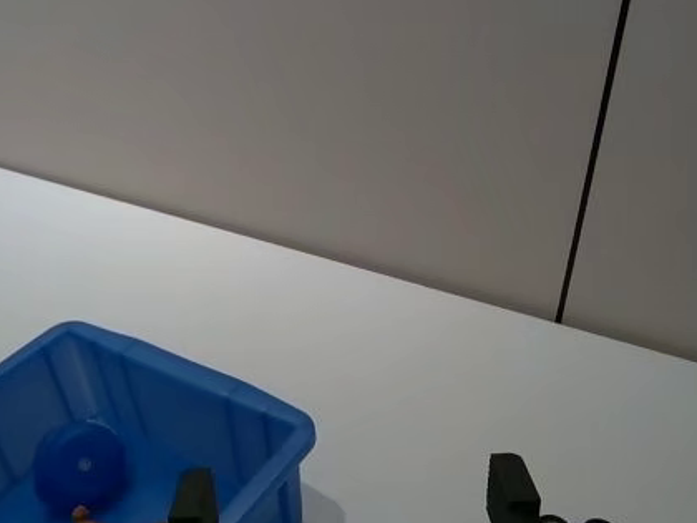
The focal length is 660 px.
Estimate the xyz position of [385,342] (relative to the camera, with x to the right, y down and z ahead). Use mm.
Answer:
(27, 59, 473)

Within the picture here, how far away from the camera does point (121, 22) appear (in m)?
0.565

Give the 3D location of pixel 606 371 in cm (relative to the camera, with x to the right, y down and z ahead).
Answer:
(17.5, 7.4, 44.1)

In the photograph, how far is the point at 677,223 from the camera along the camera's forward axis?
420 mm

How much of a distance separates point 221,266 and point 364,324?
0.146m

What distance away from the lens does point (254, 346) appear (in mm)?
474

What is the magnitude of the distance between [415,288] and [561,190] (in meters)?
0.139

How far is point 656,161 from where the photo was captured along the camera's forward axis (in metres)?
0.409

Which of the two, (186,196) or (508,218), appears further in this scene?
(186,196)

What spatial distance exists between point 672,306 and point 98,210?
516 millimetres

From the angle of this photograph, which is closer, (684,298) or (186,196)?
(684,298)

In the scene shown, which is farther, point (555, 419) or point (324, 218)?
point (324, 218)

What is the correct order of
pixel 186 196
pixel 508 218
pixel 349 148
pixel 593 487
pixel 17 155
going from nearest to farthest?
pixel 593 487 < pixel 508 218 < pixel 349 148 < pixel 186 196 < pixel 17 155

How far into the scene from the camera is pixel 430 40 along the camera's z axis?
0.445 m

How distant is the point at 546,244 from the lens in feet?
1.545

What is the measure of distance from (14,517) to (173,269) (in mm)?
258

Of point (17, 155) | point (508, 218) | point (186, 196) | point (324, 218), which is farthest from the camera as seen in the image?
point (17, 155)

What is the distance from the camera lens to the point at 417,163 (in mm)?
492

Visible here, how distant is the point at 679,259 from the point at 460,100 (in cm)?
17.8

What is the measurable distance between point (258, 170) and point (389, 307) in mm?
171

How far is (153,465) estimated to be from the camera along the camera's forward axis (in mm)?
371

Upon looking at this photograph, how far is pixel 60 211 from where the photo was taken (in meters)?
0.647

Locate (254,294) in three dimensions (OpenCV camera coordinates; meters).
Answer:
(-0.076, 0.027, 0.527)
